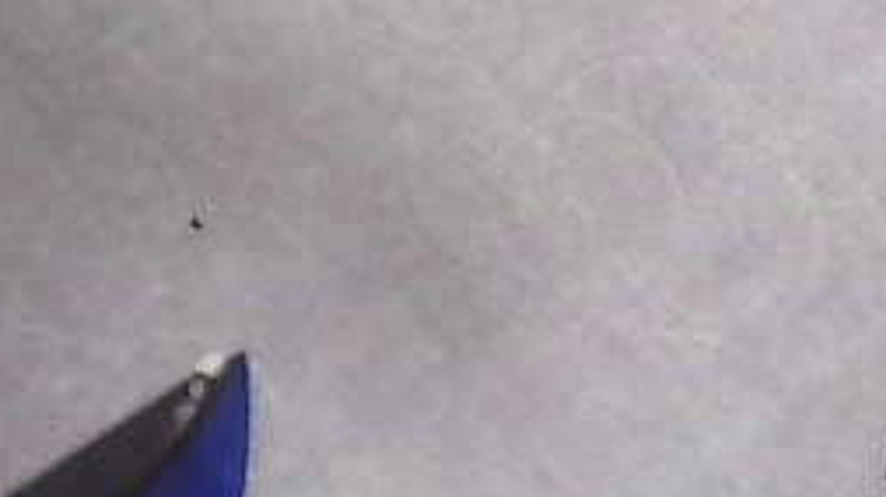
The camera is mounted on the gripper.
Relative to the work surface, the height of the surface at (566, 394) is 0 mm.
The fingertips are 315 mm off the work surface.
